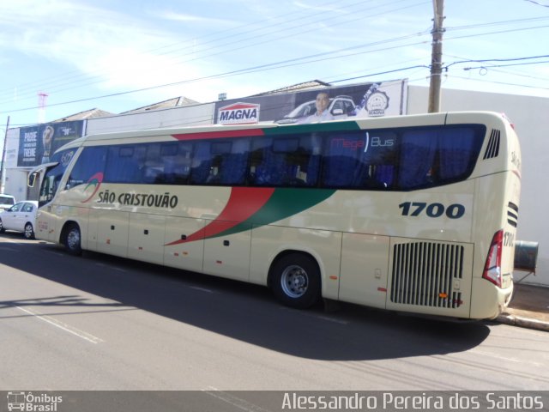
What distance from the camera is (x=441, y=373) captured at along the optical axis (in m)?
5.55

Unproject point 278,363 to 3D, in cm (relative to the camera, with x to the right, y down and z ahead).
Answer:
(5, 192, 551)

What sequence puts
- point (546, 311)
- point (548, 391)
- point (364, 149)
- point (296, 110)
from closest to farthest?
point (548, 391)
point (364, 149)
point (546, 311)
point (296, 110)

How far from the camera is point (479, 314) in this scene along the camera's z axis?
678cm

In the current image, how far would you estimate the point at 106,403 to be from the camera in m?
4.17

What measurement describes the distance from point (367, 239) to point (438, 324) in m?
2.20

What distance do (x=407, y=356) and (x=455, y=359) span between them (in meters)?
0.66

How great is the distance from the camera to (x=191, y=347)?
5.90m

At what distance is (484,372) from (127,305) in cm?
570

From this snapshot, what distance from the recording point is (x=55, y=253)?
46.3 ft

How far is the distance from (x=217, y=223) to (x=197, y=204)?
0.78 metres

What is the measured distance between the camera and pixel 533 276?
515 inches

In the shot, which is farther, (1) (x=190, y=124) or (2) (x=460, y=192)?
(1) (x=190, y=124)

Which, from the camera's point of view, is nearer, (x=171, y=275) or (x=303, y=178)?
(x=303, y=178)

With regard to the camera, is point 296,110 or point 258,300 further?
point 296,110

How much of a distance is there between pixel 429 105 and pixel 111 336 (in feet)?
28.0

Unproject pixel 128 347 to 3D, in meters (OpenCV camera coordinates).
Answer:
(-1.86, 1.79, 5.75)

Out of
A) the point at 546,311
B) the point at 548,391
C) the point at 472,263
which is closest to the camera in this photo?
the point at 548,391

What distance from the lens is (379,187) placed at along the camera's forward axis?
7.74 metres

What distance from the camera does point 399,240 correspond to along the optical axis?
7.44 meters

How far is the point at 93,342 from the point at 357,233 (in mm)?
4496

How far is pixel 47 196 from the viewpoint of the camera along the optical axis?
48.8ft

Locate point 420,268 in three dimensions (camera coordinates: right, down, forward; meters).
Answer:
(2.33, 0.99, 7.22)
